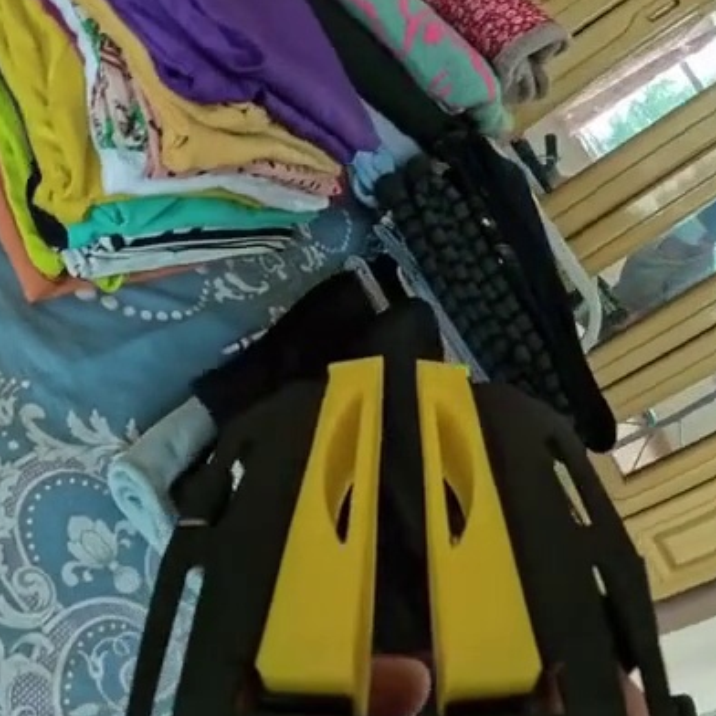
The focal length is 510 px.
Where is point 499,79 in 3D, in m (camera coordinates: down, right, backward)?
(-0.584, 0.283, -0.954)

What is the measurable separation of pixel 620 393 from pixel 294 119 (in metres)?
1.739

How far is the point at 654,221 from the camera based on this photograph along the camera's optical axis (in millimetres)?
1556

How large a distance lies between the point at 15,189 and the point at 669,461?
2.165 metres

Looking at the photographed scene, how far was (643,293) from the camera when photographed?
1.721 m

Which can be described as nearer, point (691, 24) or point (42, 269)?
point (42, 269)

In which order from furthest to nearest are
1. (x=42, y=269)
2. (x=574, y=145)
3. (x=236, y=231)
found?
(x=574, y=145)
(x=236, y=231)
(x=42, y=269)

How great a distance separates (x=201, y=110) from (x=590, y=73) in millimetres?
1470

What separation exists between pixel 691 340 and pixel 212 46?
1.860 metres

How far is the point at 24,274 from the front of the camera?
0.490 metres

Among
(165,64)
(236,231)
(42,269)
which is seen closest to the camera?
(165,64)

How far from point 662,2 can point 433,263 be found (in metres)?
1.258

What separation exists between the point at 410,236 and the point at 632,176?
1.121 m

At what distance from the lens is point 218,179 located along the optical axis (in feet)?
1.635

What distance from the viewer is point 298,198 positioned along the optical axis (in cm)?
69.8

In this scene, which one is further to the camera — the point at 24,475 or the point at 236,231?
the point at 236,231

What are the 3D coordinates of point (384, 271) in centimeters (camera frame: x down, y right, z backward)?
(-16.7, 4.9, -97.3)

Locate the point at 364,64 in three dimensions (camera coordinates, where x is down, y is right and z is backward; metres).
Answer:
(-0.601, 0.004, -0.959)

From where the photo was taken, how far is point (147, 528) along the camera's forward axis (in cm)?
43.4

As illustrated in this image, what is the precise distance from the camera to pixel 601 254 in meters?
1.664

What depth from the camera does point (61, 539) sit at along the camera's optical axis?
16.00 inches

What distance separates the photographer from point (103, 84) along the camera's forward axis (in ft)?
1.238

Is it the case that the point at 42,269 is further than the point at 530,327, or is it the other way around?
the point at 530,327
